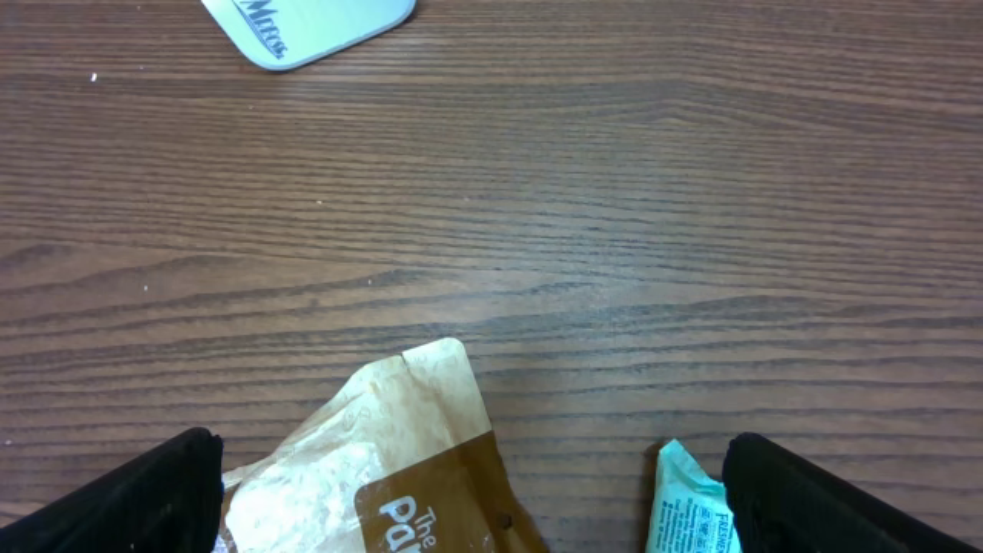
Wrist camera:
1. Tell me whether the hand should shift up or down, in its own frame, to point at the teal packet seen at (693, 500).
In the gripper frame, the vertical direction toward the teal packet seen at (693, 500) is down.
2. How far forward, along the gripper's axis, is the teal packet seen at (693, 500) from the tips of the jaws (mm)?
Projected onto the approach axis, the distance from the fingertips to the teal packet seen at (693, 500) comes to 57 mm.
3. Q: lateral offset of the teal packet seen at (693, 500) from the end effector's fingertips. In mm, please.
In the left-right direction, the teal packet seen at (693, 500) is displaced from the claw by 74 mm to the right.
